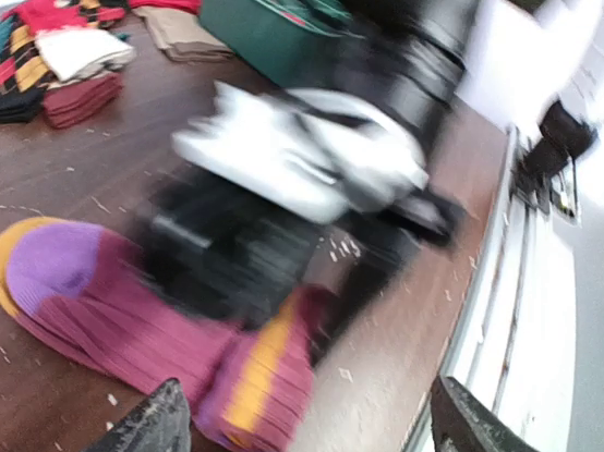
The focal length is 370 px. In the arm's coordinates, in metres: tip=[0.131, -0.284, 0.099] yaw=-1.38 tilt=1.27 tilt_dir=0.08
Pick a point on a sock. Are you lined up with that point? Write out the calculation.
Sock: at (72, 279)
Spot straight below the gripper: (267, 431)
Error right in the picture ≈ -0.109 m
Error up in the picture ≈ 0.064 m
Picture right, in the arm's axes = (cos(yaw), sin(yaw)) = (cos(-1.38), sin(-1.38)) = (0.190, -0.982)
Picture up, in the arm's axes = (-sin(yaw), cos(yaw)) = (0.982, 0.190)
Move = error right · picture right + error up · picture up = -0.109 · (0.190, -0.982) + 0.064 · (0.982, 0.190) = (0.042, 0.119) m
New position = tip + move = (0.131, -0.284) + (0.042, 0.119) = (0.173, -0.165) m
Length of the move = √(0.042² + 0.119²) = 0.126 m
Lined up (within 0.02 m)? 0.126 ≥ 0.02, so no
